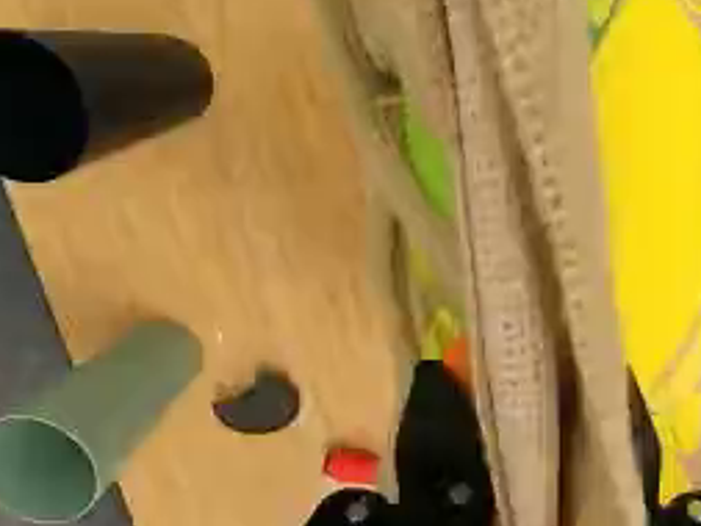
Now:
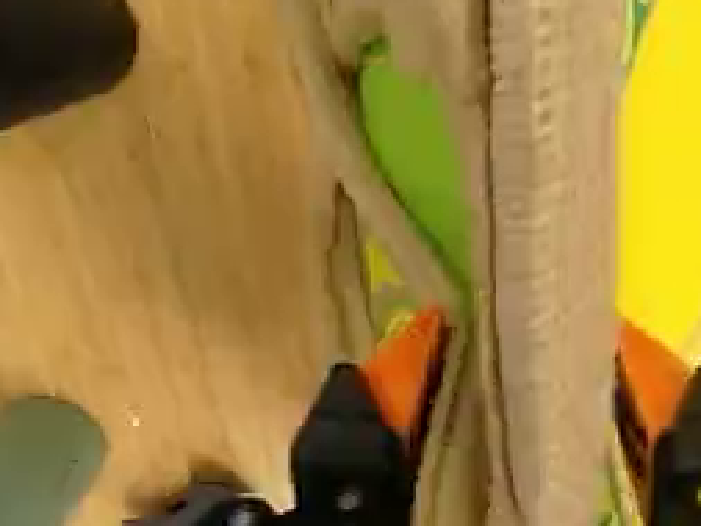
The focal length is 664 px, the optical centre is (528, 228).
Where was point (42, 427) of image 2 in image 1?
[160, 340]
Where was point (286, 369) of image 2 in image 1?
[314, 304]
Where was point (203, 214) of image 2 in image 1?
[257, 194]
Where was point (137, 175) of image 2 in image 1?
[215, 170]
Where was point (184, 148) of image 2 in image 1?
[243, 151]
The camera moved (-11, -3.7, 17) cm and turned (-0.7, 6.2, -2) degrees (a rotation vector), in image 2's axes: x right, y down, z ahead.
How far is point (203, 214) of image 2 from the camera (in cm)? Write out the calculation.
Match in image 1: (257, 194)
Lens distortion: small
With the camera's turn undone = (257, 194) rotated by (0.7, -6.2, 2) degrees = (170, 173)
Parallax in y = 173 - 214 = -41 px
Pixels from centre = 173 - 228 = -55 px
Depth = (focal length · move down - pixels from centre · move ahead) / parallax = (664 · (-3.7) - (-55) · 17) / (-41) = (-2456.8 - (-935)) / (-41) = -1521.8 / (-41) = 37.1 cm
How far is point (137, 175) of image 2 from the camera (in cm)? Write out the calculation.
Match in image 1: (215, 170)
Lens distortion: small
With the camera's turn undone = (215, 170) rotated by (0.7, -6.2, 2) degrees = (124, 145)
Parallax in y = 145 - 175 = -30 px
Pixels from centre = 145 - 228 = -83 px
Depth = (focal length · move down - pixels from centre · move ahead) / parallax = (664 · (-3.7) - (-83) · 17) / (-30) = (-2456.8 - (-1411)) / (-30) = -1045.8 / (-30) = 34.9 cm
